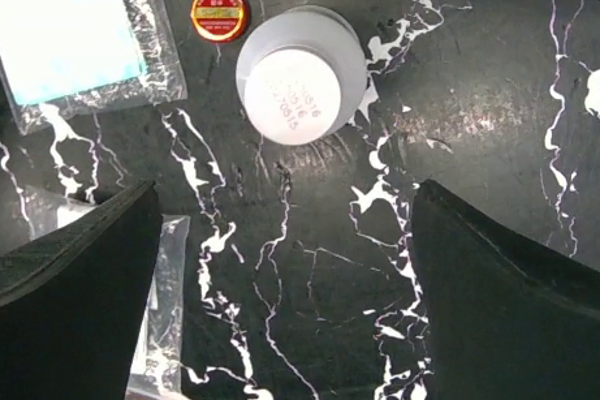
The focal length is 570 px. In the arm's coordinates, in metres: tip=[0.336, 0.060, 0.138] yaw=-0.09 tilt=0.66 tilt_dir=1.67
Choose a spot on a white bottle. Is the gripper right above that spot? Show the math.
White bottle: pixel (303, 60)
Where the gripper would land: (320, 101)
Offset right in the picture ≈ 0.003 m
Offset up in the picture ≈ 0.031 m
Picture right, in the arm's axes = (cos(yaw), sin(yaw)) = (cos(-0.09), sin(-0.09)) = (0.996, -0.090)
Picture up, in the arm's axes = (-sin(yaw), cos(yaw)) = (0.090, 0.996)
Move = offset right · picture right + offset up · picture up = 0.003 · (0.996, -0.090) + 0.031 · (0.090, 0.996) = (0.006, 0.031) m
Goal = tip + move = (0.336, 0.060) + (0.006, 0.031) = (0.342, 0.091) m
Distance to move = √(0.006² + 0.031²) = 0.032 m
Lined up (within 0.02 m)? 0.032 ≥ 0.02, so no
